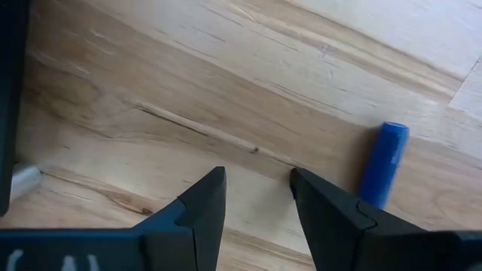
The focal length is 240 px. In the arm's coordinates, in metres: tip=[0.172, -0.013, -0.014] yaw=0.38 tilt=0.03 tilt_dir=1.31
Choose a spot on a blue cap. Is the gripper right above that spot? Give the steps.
Blue cap: at (384, 173)
Where the gripper would land: (265, 180)
Gap right in the picture: about 0.045 m
Gap up in the picture: about 0.010 m
Picture right, in the arm's axes = (cos(yaw), sin(yaw)) = (cos(0.38), sin(0.38)) = (0.929, 0.371)
Picture up, in the arm's axes = (-sin(yaw), cos(yaw)) = (-0.371, 0.929)
Move = gap right * picture right + gap up * picture up = 0.045 * (0.929, 0.371) + 0.010 * (-0.371, 0.929) = (0.038, 0.026) m
Goal = tip + move = (0.172, -0.013) + (0.038, 0.026) = (0.210, 0.013) m
Distance to move = sqrt(0.038^2 + 0.026^2) = 0.046 m
Lined up (within 0.02 m)? 0.046 >= 0.02, so no
